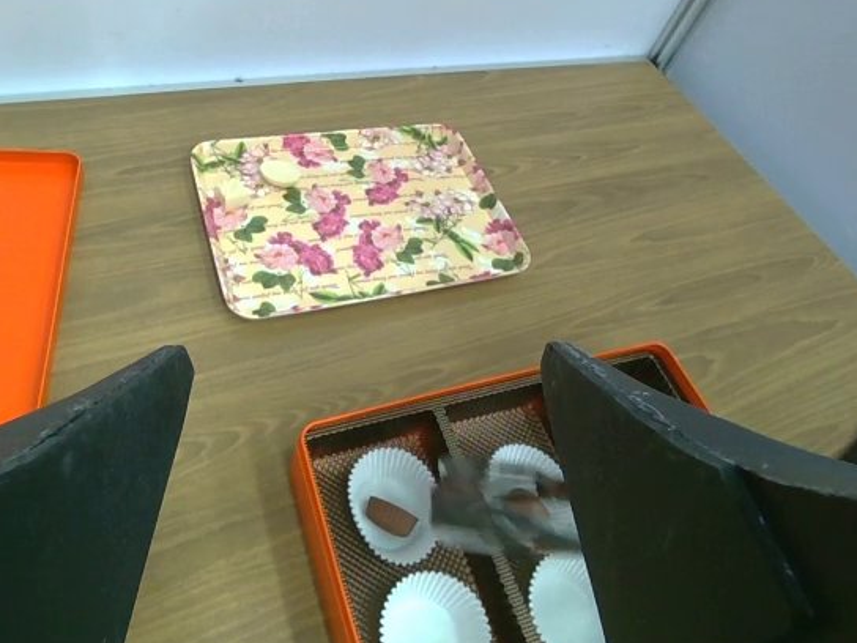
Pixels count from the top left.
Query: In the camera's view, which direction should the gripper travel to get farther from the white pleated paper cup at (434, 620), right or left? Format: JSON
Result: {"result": "left"}
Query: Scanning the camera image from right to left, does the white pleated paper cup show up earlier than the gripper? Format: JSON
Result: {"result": "yes"}
